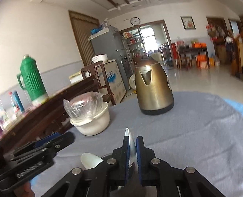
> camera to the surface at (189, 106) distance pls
0.4 metres
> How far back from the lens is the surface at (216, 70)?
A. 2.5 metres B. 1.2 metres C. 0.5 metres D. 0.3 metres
A.
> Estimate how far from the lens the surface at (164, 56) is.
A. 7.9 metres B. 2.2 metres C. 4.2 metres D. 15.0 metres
C.
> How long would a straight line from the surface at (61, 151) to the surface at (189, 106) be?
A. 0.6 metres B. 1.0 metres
A.
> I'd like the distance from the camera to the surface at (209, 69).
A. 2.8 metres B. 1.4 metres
A.
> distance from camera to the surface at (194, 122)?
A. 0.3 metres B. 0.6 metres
A.
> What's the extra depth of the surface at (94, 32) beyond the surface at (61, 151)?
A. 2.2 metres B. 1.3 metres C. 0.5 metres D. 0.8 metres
A.
